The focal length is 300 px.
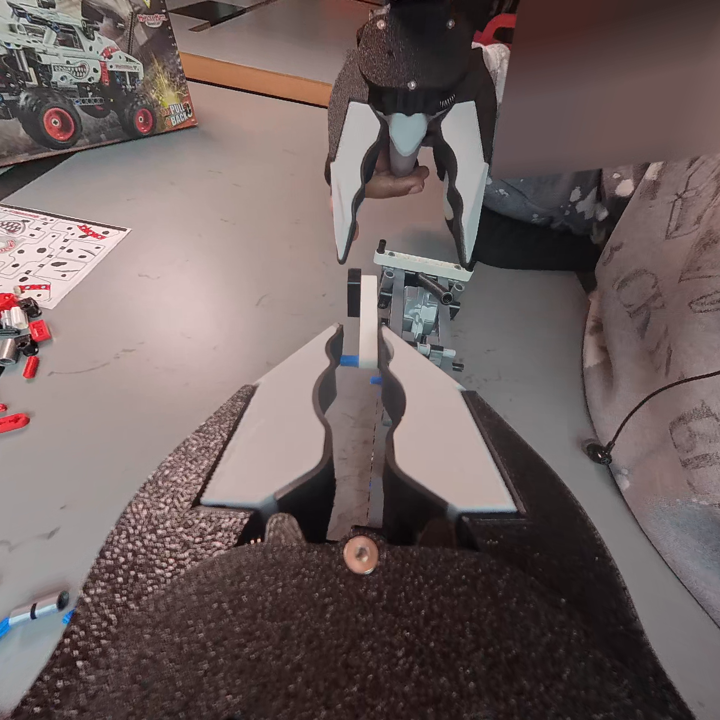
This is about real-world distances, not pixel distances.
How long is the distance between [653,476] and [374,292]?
21.8cm

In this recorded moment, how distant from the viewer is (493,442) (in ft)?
0.255

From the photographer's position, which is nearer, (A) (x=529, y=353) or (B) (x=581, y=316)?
(A) (x=529, y=353)

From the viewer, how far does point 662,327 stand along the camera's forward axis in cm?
21.0

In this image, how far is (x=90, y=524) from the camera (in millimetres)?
151

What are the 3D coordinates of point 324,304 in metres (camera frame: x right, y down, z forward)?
(-0.031, -0.048, 0.262)

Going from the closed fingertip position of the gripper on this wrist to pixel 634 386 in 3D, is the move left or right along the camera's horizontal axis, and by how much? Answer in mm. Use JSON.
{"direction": "right", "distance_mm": 199}

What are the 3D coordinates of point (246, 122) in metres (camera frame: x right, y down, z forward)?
(-0.172, -0.358, 0.456)

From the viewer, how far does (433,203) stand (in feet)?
1.284

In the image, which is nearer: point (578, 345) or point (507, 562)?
point (507, 562)

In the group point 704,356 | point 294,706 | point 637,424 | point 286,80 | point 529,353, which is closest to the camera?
point 294,706

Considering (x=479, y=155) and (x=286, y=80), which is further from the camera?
(x=286, y=80)

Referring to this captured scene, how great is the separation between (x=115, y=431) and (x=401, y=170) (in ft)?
0.895

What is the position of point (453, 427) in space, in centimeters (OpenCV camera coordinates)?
(2.6, 1.8, 8.2)

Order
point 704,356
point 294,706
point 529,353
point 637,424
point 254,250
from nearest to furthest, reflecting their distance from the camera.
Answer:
point 294,706, point 704,356, point 637,424, point 529,353, point 254,250

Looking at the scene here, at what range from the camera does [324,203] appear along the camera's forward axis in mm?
356

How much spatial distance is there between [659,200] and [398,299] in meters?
0.223

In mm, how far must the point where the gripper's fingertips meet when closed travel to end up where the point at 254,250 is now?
194

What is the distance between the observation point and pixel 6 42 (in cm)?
26.7

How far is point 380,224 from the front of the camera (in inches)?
13.65

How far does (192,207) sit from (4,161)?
18.7cm

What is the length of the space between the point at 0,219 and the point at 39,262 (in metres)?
0.074

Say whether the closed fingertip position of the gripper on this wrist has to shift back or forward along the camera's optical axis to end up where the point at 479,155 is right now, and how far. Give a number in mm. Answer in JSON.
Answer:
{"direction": "forward", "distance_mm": 43}

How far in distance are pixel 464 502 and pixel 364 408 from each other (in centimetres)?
14.6

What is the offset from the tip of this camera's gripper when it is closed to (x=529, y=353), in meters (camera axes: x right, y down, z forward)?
(0.146, 0.009, 0.108)

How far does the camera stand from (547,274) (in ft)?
1.094

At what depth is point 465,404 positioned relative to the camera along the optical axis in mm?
90
